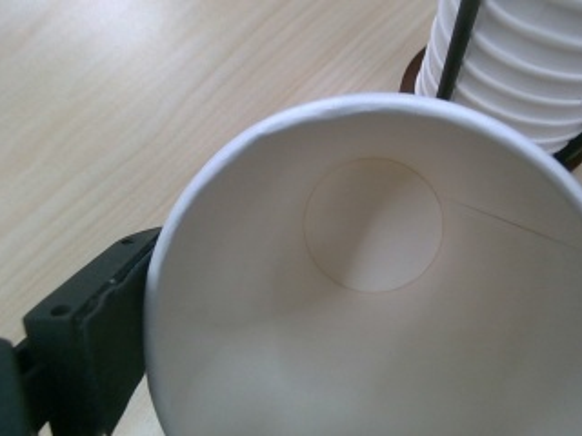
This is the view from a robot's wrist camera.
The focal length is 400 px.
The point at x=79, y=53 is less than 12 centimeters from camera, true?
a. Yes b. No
b.
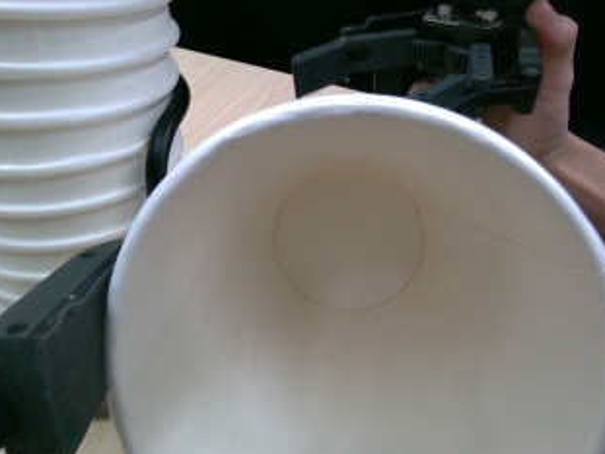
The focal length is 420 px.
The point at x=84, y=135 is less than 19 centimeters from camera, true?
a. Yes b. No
a.
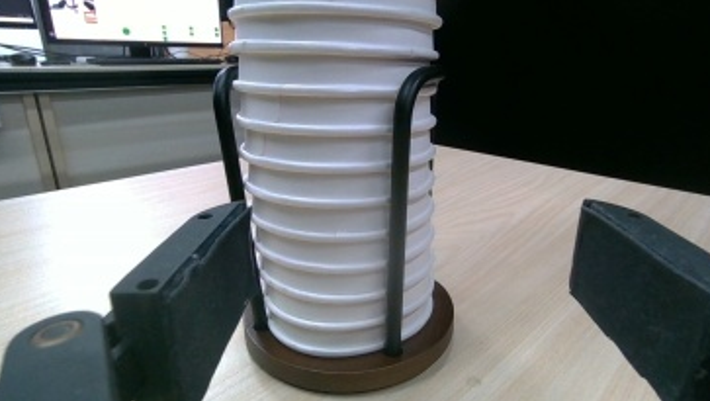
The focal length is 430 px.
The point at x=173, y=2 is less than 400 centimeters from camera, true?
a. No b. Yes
b.
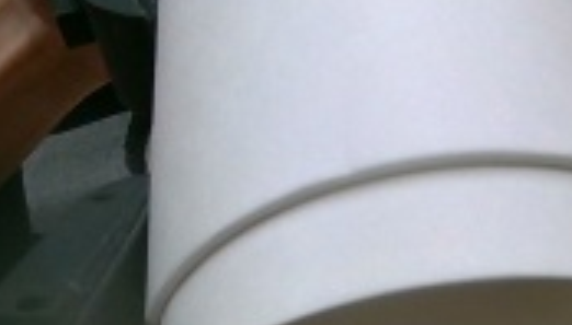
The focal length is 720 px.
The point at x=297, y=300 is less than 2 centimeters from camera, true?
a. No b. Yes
a.
